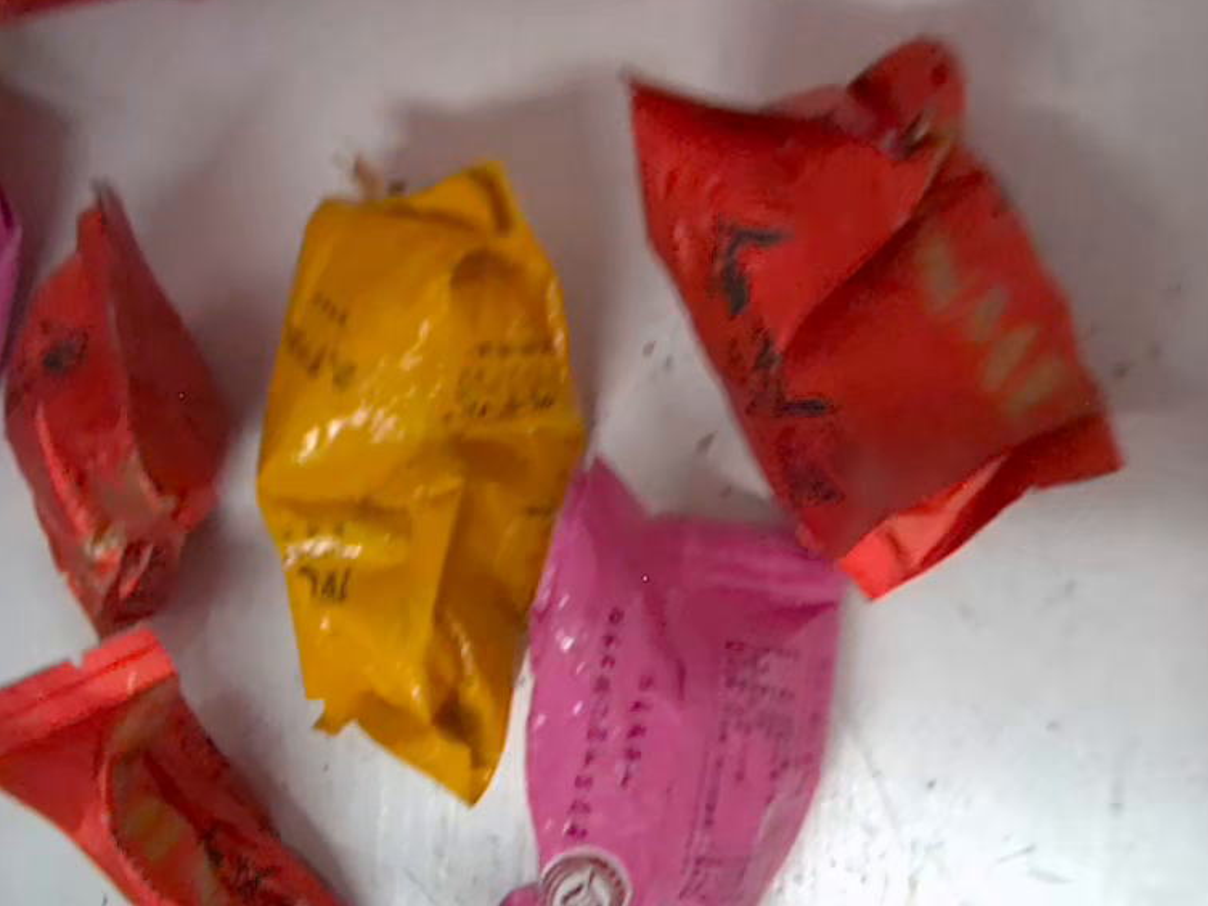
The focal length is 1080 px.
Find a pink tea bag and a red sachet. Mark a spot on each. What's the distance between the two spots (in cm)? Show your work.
Pink tea bag: pixel (683, 632), depth ≈ 18.3 cm
Red sachet: pixel (874, 304), depth ≈ 16.3 cm
Difference in the image plane ≈ 5.7 cm
Depth difference = 18.3 - 16.3 = 2.0 cm
Distance = √(difference in the image plane² + depth difference²) = √(5.7² + 2.0²) = 6.0 cm
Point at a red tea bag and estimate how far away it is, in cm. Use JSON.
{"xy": [114, 418], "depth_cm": 19.6}
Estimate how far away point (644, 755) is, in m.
0.179
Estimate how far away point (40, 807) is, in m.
0.213
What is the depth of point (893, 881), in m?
0.203
